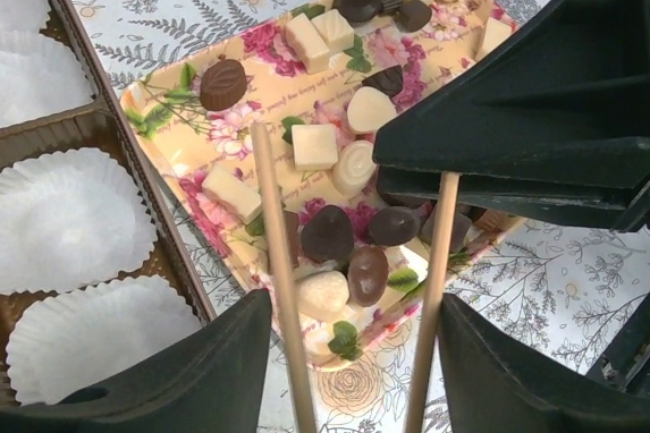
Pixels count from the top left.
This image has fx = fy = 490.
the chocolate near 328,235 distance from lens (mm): 290
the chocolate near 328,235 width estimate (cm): 3.2
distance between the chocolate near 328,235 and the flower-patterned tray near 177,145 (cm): 11.0
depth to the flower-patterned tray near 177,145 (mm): 302
